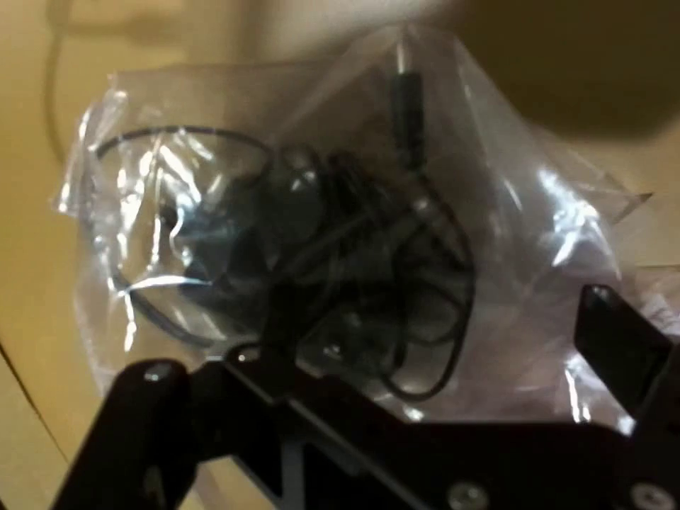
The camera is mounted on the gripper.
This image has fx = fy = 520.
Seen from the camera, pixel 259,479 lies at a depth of 0.107 m.
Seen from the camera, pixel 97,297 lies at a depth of 0.251 m.
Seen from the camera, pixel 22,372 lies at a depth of 0.274 m.
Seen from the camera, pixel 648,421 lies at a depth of 0.087 m.
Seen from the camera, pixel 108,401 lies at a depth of 0.101 m.
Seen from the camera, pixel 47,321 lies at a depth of 0.272 m.
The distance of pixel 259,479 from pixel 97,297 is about 0.177 m.
